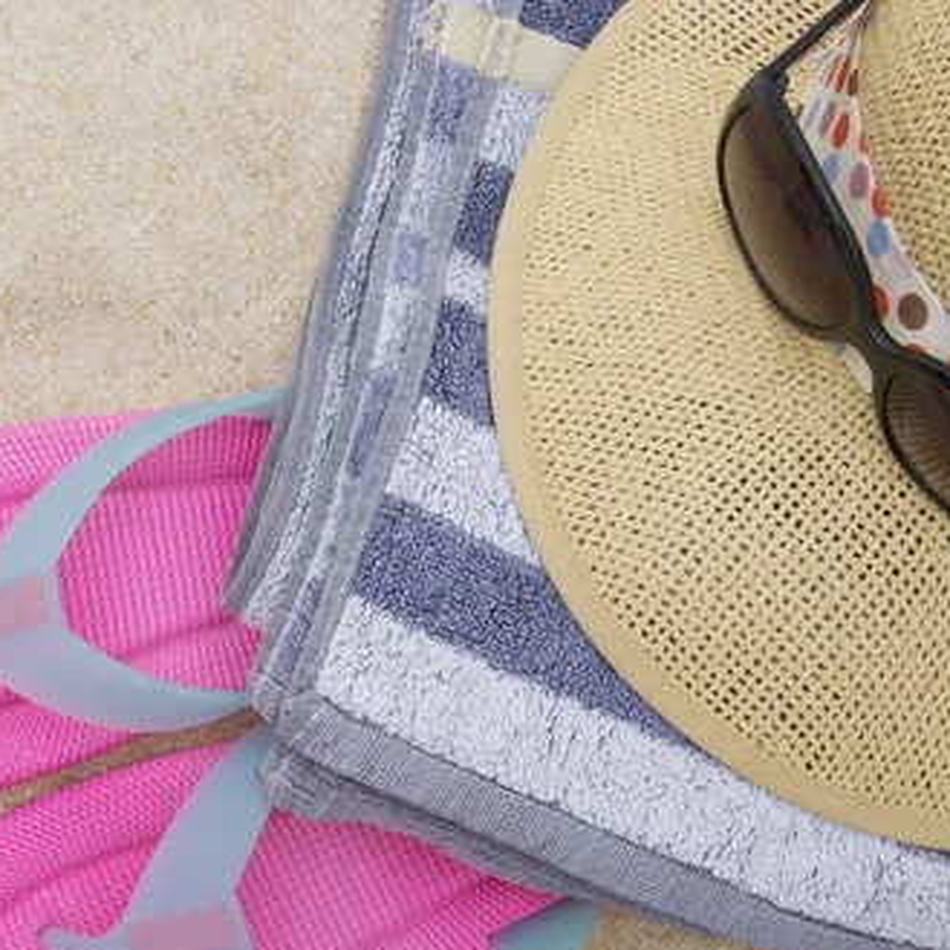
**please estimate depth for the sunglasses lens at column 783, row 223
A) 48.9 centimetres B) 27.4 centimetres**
A)

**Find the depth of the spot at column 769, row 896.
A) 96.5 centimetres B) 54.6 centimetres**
B)

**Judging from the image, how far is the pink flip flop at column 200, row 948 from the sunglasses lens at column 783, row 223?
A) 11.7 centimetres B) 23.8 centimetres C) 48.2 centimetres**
B)

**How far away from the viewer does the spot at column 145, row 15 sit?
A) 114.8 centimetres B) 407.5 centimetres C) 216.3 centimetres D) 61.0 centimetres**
D)

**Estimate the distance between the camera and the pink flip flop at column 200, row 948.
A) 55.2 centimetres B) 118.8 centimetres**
A)

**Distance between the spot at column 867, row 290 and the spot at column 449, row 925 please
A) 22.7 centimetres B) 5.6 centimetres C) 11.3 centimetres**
A)

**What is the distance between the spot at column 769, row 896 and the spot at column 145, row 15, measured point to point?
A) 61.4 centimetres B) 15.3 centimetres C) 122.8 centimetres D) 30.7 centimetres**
D)

